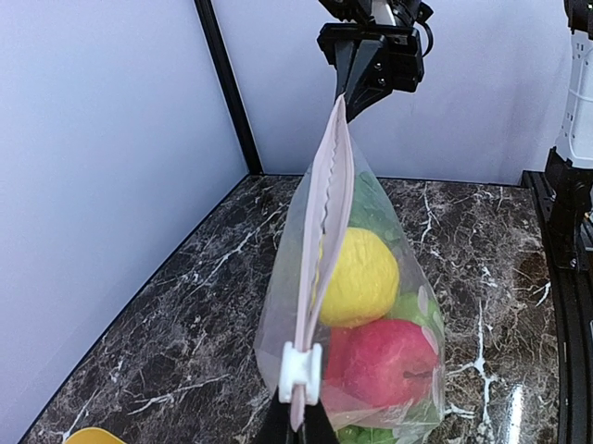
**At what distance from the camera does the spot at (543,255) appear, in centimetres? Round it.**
about 40 centimetres

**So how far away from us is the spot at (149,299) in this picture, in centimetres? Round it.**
about 55 centimetres

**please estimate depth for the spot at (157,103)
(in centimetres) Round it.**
about 61 centimetres

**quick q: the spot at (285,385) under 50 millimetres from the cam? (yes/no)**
no

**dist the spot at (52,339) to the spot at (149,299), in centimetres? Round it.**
about 21 centimetres

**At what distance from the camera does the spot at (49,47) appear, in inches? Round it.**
about 15 inches

